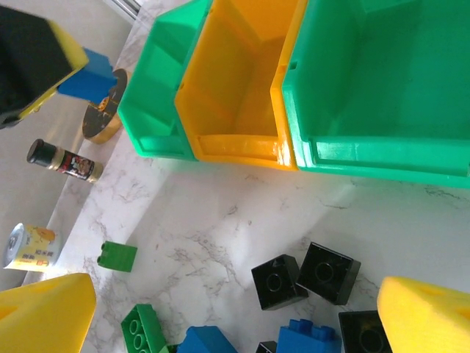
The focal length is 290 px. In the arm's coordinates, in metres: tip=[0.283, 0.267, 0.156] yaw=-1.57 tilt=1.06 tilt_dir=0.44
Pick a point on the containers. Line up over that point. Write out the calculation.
Containers: pixel (220, 88)
Going straight down, the gripper lands at: (355, 309)
Offset right in the image ≈ -0.092 m
Offset up in the image ≈ 0.216 m
Image right, in the arm's axes = (cos(yaw), sin(yaw)) = (cos(-1.57), sin(-1.57)) = (0.001, -1.000)
Image up, in the arm's axes = (-sin(yaw), cos(yaw)) = (1.000, 0.001)
Move = offset right × image right + offset up × image up = -0.092 × (0.001, -1.000) + 0.216 × (1.000, 0.001) = (0.216, 0.092) m
Target = tip + move = (0.283, 0.267) + (0.216, 0.092) = (0.499, 0.359) m
Distance to move = √(0.216² + 0.092²) = 0.235 m
Lined up before moving (within 0.02 m)? 0.235 ≥ 0.02, so no
